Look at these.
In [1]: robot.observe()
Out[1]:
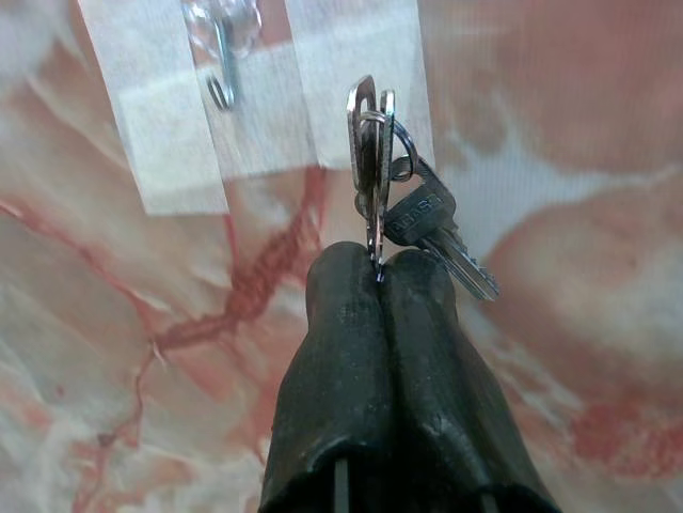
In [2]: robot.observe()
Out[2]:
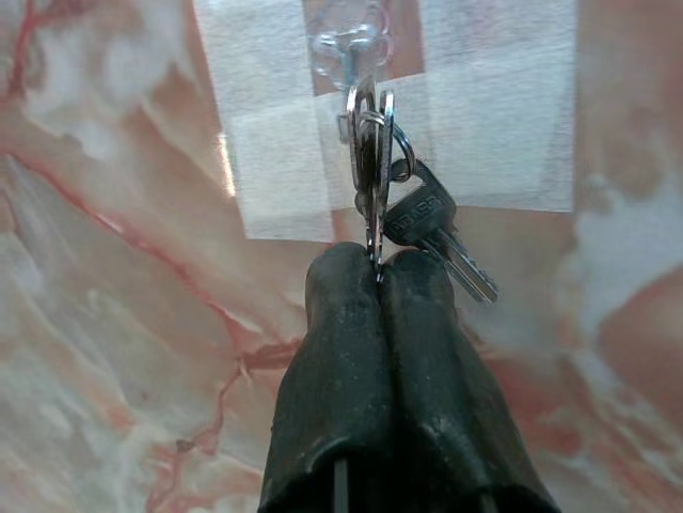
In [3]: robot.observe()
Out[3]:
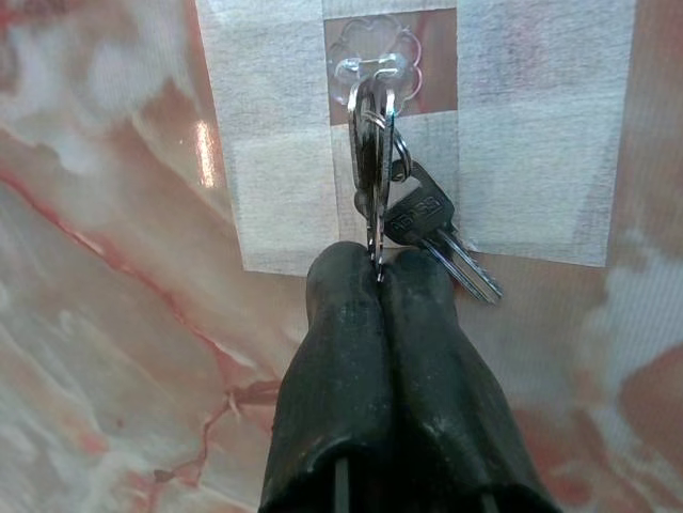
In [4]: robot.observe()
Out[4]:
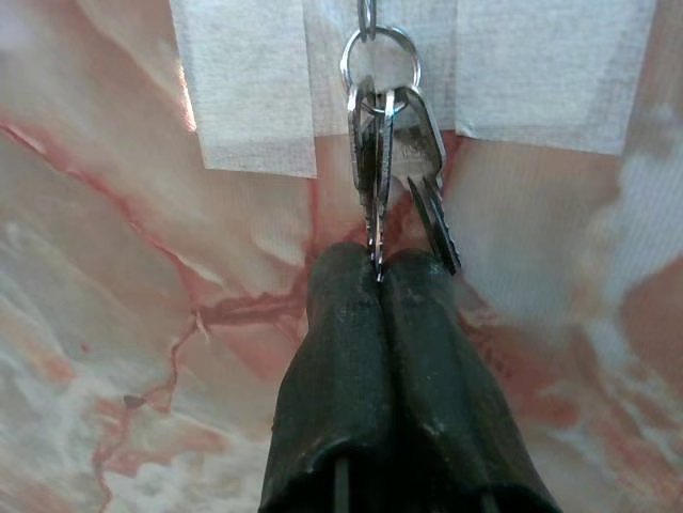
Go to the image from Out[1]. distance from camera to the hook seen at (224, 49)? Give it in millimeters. 121 mm
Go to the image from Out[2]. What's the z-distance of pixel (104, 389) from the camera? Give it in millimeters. 224 mm
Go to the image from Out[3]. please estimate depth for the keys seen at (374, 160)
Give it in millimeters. 103 mm
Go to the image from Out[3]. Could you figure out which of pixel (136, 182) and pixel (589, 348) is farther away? Pixel (136, 182)
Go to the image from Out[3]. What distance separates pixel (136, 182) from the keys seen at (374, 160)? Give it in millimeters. 81 mm
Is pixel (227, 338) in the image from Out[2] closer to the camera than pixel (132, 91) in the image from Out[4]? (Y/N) N
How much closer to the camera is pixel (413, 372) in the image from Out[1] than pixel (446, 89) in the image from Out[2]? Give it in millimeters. 48 mm
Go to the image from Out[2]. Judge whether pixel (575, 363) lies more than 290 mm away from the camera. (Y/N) N
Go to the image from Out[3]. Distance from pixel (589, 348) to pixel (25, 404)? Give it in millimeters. 257 mm
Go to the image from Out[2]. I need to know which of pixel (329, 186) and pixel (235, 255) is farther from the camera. Pixel (235, 255)
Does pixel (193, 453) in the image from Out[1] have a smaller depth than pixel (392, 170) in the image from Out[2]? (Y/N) N
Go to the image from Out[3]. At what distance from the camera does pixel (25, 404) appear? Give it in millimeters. 220 mm
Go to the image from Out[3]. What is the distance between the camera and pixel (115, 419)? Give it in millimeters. 199 mm
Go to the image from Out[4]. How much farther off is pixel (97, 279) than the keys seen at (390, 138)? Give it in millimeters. 66 mm
